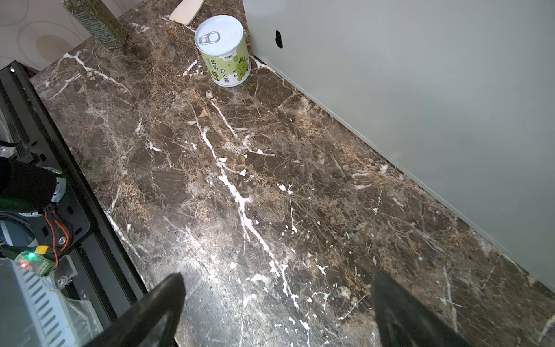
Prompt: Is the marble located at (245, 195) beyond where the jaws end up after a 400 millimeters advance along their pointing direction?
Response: nope

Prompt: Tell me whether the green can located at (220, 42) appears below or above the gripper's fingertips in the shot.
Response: The green can located at (220, 42) appears above the gripper's fingertips in the shot.

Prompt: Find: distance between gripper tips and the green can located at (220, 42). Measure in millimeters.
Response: I estimate 313 millimeters.

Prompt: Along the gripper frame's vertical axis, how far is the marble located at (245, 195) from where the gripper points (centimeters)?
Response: It's 6.9 centimeters down in the gripper's frame.

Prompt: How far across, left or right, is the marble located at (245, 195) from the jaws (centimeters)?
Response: Estimate: 4.2 centimeters left.

